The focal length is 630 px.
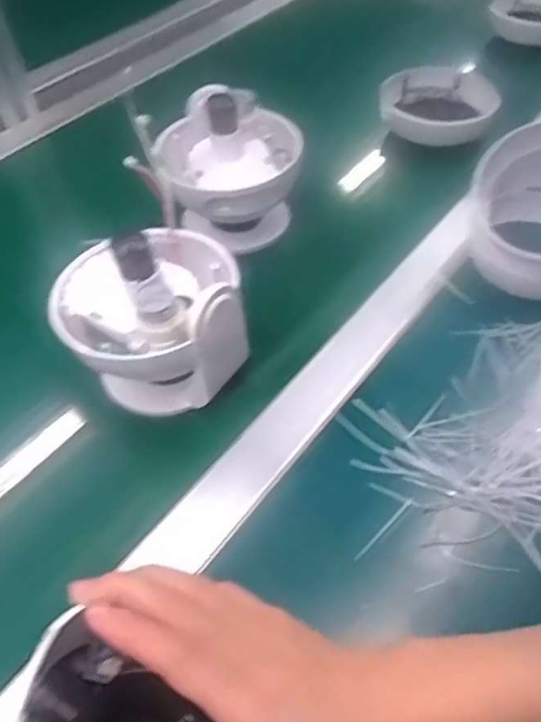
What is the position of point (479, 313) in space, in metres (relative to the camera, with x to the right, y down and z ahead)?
(0.168, -0.038, 0.497)

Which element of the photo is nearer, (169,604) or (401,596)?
(169,604)

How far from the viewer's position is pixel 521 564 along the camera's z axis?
35.8cm

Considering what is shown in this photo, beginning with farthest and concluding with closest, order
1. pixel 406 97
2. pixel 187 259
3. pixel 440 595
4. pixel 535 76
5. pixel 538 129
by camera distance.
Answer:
pixel 535 76, pixel 406 97, pixel 538 129, pixel 187 259, pixel 440 595

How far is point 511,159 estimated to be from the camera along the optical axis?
53.9 centimetres

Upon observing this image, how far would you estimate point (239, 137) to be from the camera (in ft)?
1.786

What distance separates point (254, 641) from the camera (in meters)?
0.275

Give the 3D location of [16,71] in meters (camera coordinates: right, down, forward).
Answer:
(-0.253, -0.289, 0.686)

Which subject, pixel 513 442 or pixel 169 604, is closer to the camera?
pixel 169 604

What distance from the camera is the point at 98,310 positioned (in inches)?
17.02

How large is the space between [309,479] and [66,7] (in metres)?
1.476

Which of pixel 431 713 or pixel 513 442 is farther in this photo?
pixel 513 442

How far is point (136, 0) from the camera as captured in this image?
4.940 feet

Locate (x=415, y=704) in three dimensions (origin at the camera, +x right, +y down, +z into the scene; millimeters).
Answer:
(63, 149, 264)

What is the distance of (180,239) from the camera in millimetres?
454

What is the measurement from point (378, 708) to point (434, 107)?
62.2 cm

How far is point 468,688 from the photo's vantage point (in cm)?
26.7

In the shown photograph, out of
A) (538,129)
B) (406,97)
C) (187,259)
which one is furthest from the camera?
(406,97)

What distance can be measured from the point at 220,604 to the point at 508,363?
28.4 cm

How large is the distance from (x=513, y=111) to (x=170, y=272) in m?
0.634

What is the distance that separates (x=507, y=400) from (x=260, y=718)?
10.85 inches

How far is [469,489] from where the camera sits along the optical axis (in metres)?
0.394

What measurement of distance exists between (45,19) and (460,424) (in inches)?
58.66
